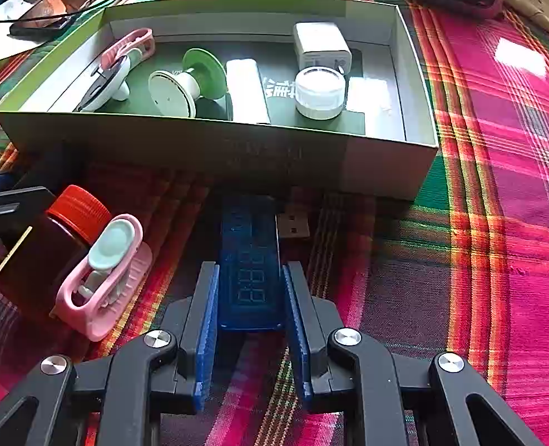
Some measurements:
Between the point at [324, 123] and the plaid cloth at [528, 259], the one that lies farther from the camera is the point at [324, 123].
The distance from the camera to the green box at [227, 148] comes out to 5.6 inches.
The 3D distance between the green box at [227, 148] and the metal plug at [295, 223] comes to 1.7 inches.
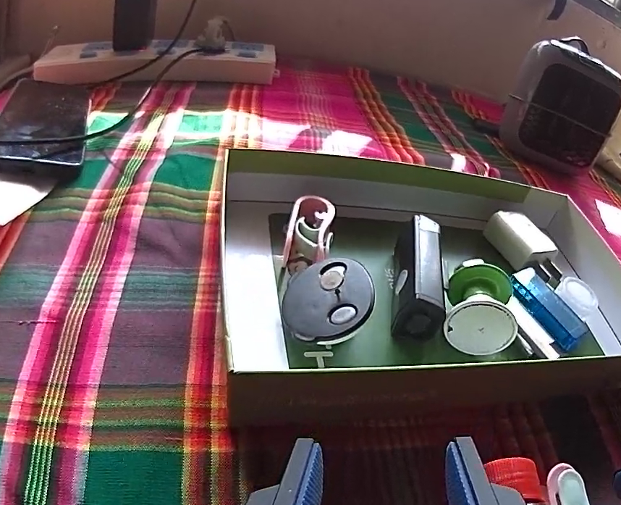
Between the black round gadget at [328, 300] and the power strip at [157, 61], the one that lies farther from the camera is the power strip.
The distance from the camera to the pink holder at [566, 488] comes out to 5.1 inches.
The 3D distance between the power strip at [157, 61] and the black round gadget at [328, 300] comes to 13.4 inches.
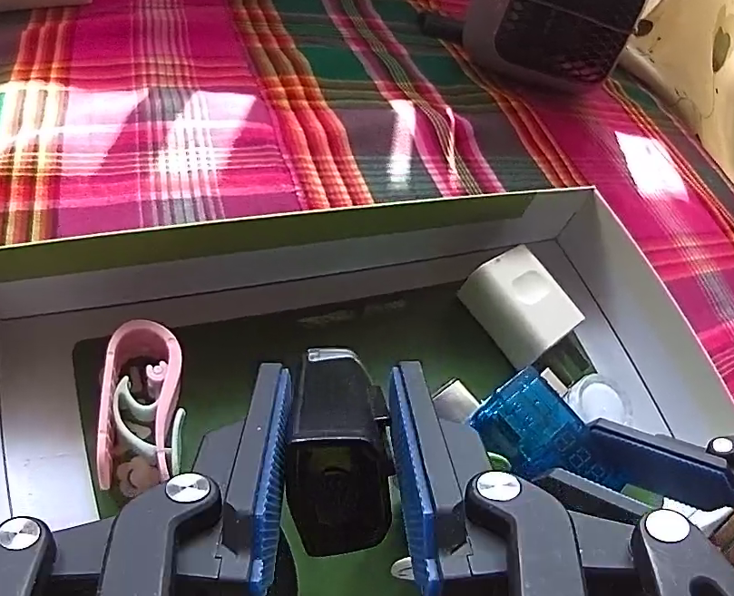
Between the pink clip at [139, 409] and the translucent blue USB meter at [527, 418], the one that lies farther from the camera is the translucent blue USB meter.
The distance from the camera to the small black adapter at [337, 464] comes out to 4.1 inches.
The 3D distance between the pink clip at [139, 409] and the shallow white-and-green box at [246, 225] comes to 2.5 inches.
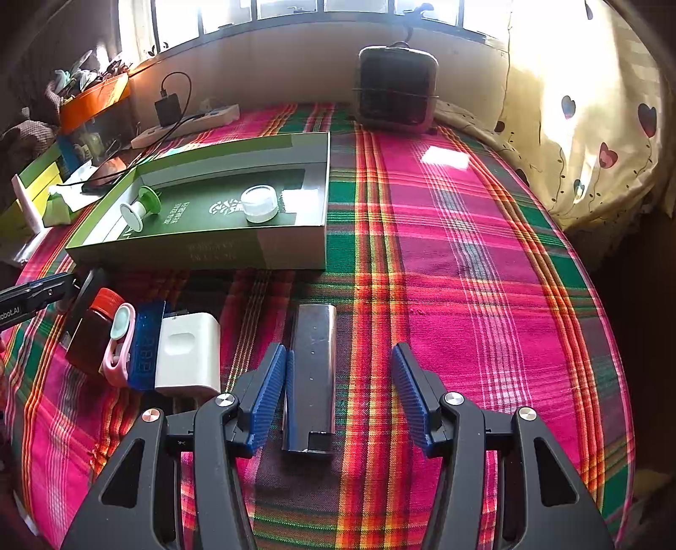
Between the point at [268, 459] and the small dark heater at [395, 91], the one that lies farther from the camera is the small dark heater at [395, 91].
The distance from the camera to the point at [197, 355] comes out to 4.2 inches.
The 3D distance between the dark metallic bar at [313, 377] and the white adapter at [188, 353] comes to 2.4 inches.
